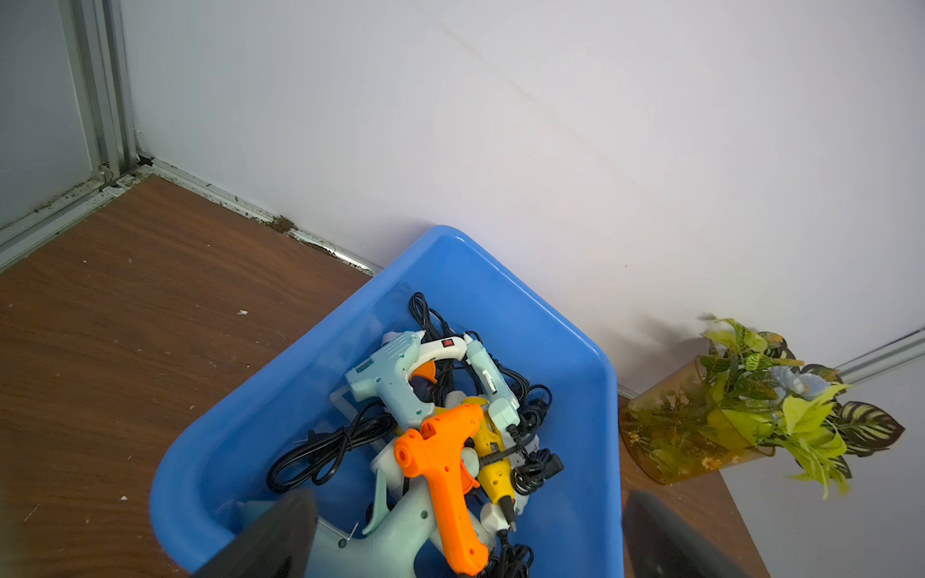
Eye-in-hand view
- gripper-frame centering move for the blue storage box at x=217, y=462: 137 mm to the left, 63 mm down
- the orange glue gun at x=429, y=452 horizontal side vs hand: left
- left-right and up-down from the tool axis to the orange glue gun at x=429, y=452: 27 mm to the left, 124 mm down
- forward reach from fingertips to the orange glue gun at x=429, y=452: 124 mm
